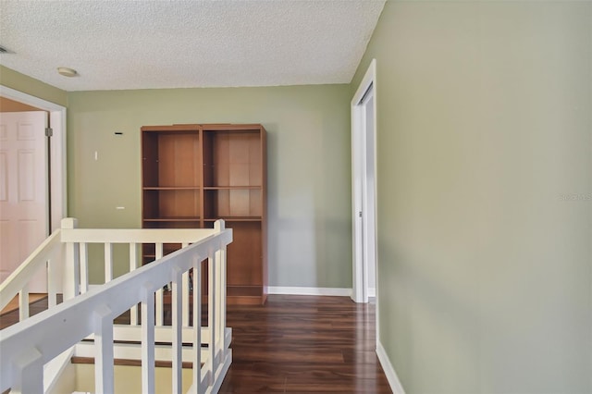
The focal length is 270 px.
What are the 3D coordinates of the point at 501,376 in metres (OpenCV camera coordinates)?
(0.56, 0.49, 0.72)

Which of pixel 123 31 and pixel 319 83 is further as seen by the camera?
pixel 319 83

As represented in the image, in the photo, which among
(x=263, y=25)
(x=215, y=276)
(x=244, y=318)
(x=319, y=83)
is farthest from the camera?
(x=319, y=83)

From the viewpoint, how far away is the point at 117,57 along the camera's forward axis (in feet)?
7.90

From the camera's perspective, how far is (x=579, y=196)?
52 centimetres

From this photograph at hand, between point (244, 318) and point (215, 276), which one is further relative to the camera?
point (244, 318)

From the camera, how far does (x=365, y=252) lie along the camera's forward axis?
9.16 feet

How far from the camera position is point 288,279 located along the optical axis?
9.95 ft

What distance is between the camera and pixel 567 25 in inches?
21.0

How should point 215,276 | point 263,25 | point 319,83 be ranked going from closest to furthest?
point 215,276
point 263,25
point 319,83

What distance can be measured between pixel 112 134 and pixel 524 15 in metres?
3.73

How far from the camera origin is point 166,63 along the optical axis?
251cm

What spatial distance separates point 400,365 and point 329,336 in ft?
2.46

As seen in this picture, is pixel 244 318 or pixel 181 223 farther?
pixel 181 223

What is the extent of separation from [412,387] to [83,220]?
3667 millimetres

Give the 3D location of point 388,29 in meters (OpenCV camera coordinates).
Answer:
(0.57, -1.03, 1.64)

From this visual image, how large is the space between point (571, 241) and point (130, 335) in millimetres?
2381

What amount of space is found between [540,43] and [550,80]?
0.09 m

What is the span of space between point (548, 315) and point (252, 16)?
6.92ft

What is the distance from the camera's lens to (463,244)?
90cm

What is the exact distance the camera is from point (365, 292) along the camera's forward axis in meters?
2.78

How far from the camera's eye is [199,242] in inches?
53.2

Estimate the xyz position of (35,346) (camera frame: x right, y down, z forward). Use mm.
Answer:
(-513, 294, 525)
